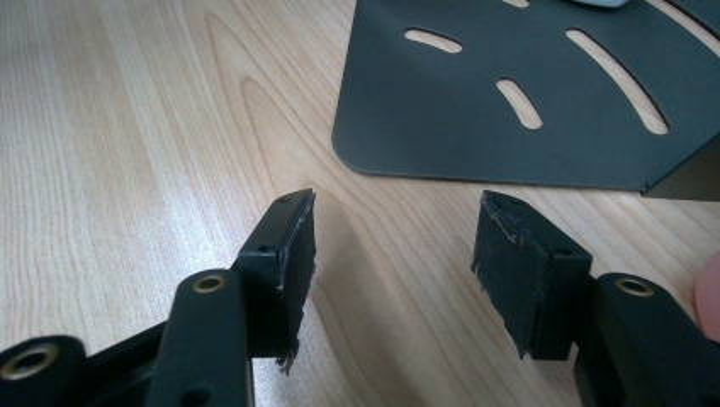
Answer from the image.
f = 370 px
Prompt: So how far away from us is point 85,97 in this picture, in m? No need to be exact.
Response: It's about 0.16m away.

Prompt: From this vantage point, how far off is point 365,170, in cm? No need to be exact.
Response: Roughly 13cm.

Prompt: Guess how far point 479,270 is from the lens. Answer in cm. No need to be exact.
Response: 11cm from the camera.

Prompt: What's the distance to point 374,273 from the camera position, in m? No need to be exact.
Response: I'd say 0.11m.

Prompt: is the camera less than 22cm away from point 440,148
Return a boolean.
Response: True

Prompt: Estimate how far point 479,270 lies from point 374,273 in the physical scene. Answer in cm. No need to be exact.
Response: Roughly 3cm in a straight line.

